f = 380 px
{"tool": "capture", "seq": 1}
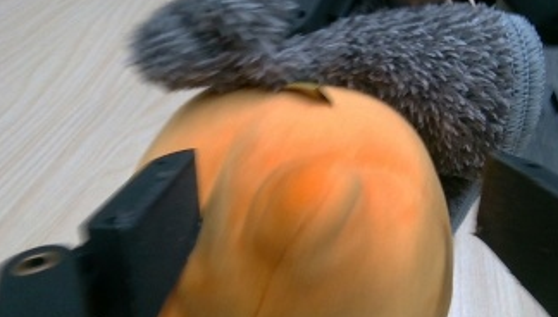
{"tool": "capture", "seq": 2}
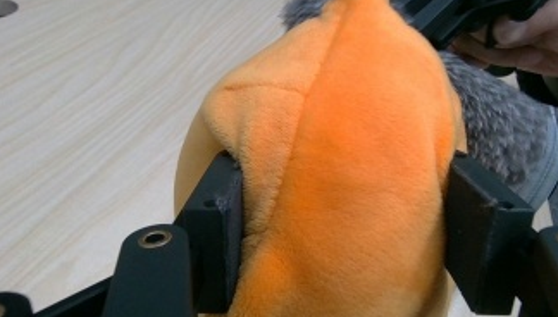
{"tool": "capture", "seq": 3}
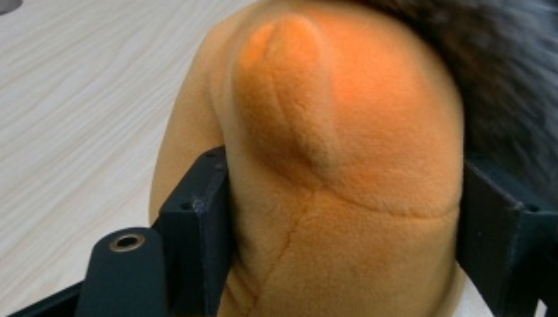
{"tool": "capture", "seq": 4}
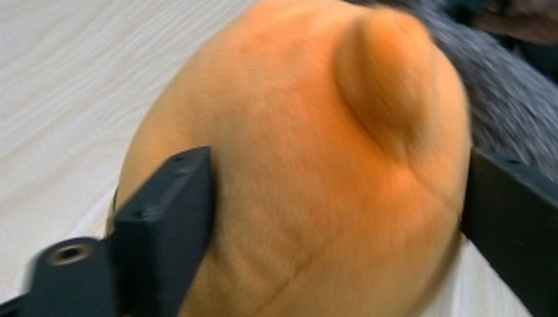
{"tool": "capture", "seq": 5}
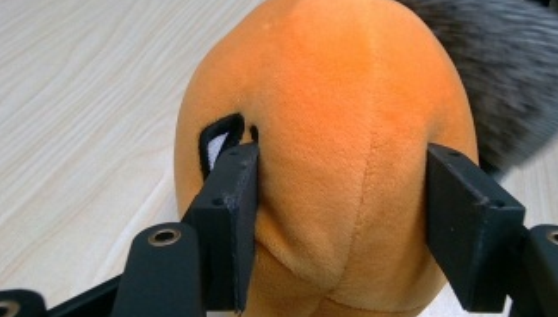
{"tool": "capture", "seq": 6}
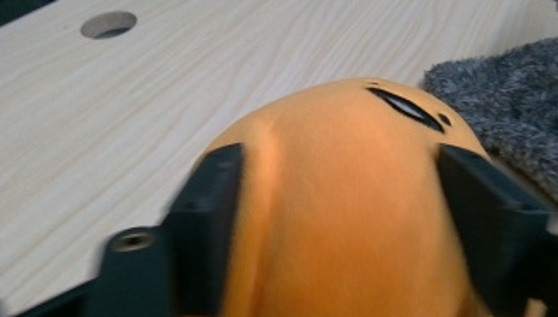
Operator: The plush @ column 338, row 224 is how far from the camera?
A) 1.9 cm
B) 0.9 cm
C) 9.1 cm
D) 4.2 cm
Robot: C) 9.1 cm
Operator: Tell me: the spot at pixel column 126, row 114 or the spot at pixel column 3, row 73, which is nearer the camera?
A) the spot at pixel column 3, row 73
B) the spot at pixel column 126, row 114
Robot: B) the spot at pixel column 126, row 114
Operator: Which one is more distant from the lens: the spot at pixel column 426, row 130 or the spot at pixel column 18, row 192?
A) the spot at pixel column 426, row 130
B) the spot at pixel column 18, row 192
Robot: B) the spot at pixel column 18, row 192
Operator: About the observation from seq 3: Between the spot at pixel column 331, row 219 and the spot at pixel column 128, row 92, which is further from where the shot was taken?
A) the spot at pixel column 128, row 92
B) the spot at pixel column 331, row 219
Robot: A) the spot at pixel column 128, row 92
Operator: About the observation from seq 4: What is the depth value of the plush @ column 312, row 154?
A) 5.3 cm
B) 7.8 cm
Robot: B) 7.8 cm
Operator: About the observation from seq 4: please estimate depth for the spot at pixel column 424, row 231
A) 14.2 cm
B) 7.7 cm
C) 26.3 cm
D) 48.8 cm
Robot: B) 7.7 cm
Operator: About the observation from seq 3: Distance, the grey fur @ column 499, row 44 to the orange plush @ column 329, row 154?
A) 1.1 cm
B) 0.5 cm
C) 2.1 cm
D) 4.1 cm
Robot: D) 4.1 cm
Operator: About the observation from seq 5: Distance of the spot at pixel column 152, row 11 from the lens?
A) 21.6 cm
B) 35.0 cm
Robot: B) 35.0 cm
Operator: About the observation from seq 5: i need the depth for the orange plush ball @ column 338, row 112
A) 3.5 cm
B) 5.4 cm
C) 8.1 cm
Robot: C) 8.1 cm
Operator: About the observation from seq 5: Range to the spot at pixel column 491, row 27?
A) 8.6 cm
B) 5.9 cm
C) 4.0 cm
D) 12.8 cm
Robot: D) 12.8 cm
